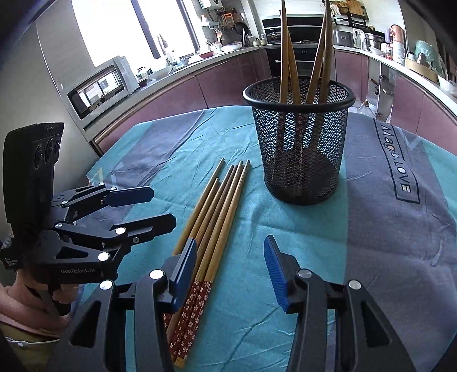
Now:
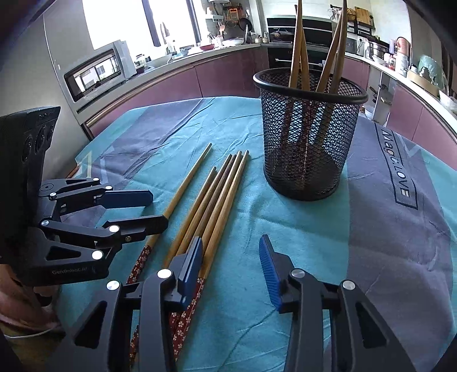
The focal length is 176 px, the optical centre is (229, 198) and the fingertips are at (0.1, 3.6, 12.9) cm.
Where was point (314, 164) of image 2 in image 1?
[310, 170]
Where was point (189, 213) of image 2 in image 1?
[196, 223]
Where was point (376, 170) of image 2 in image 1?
[376, 168]
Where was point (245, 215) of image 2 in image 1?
[247, 222]
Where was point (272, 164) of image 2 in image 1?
[270, 173]
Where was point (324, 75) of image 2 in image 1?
[313, 82]
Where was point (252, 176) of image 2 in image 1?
[253, 185]
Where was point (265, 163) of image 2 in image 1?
[264, 172]
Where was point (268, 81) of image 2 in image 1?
[259, 94]
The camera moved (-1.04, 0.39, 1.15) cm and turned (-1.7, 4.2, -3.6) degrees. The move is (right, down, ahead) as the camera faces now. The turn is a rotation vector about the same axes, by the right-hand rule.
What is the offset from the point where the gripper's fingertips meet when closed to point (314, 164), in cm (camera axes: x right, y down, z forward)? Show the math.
Same point in image 1: (310, 170)
Lens distortion: too large to triangulate
Depth: about 11.9 cm
Right of the camera: about 6.4 cm
Down from the camera: about -2.5 cm
Offset = (right, down, depth) - fingertips = (6.4, -2.5, 11.9) - (0.1, 3.6, 12.9) = (6.3, -6.1, -1.0) cm
Would closing now pinch that exact spot? no
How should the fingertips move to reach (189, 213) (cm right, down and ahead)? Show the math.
Same point in image 1: (196, 223)
Lens distortion: small
Corrected for the turn = (196, 223) rotated by (1.7, -4.2, 3.6) degrees = (181, 216)
Disparity in x = 181 - 189 = -8 px, too small to triangulate
Depth: about 15.3 cm
Right of the camera: about -3.6 cm
Down from the camera: about 1.4 cm
Offset = (right, down, depth) - fingertips = (-3.6, 1.4, 15.3) - (0.1, 3.6, 12.9) = (-3.7, -2.2, 2.4) cm
Would closing now pinch that exact spot? no
